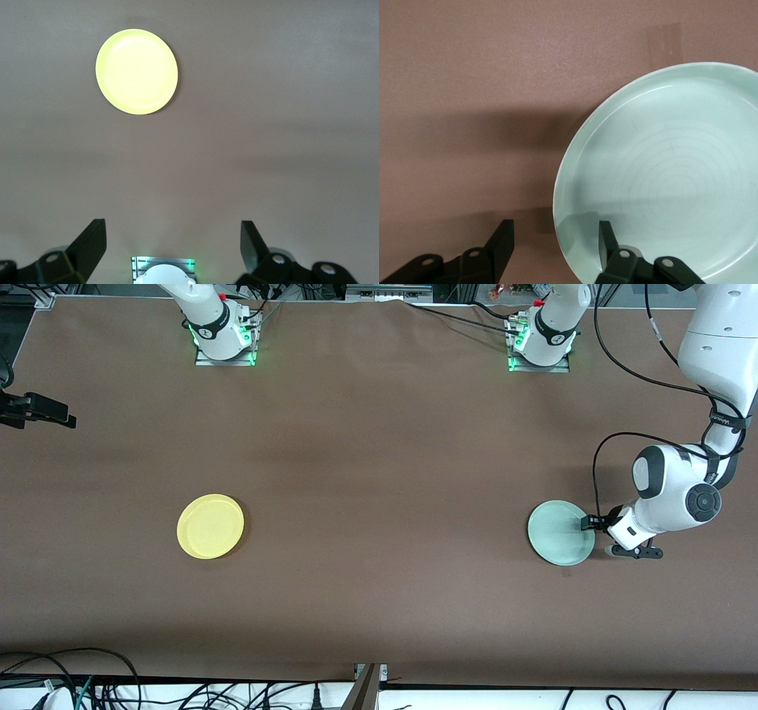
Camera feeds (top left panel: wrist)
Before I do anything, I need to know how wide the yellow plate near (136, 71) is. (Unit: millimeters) about 187 millimetres
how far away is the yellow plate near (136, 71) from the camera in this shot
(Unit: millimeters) about 525 millimetres
